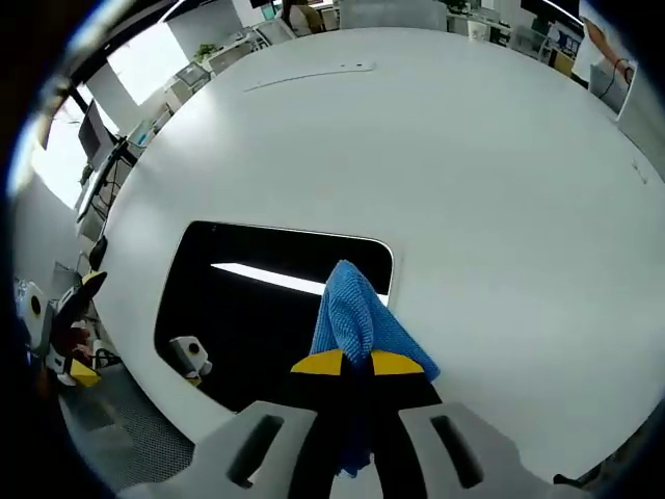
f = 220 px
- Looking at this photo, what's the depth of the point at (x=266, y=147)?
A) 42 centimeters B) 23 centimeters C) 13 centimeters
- B)
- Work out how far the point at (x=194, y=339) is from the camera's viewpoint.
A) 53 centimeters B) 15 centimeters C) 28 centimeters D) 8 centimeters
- B)
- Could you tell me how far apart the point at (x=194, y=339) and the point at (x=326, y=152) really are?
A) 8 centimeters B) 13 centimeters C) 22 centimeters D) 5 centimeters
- C)
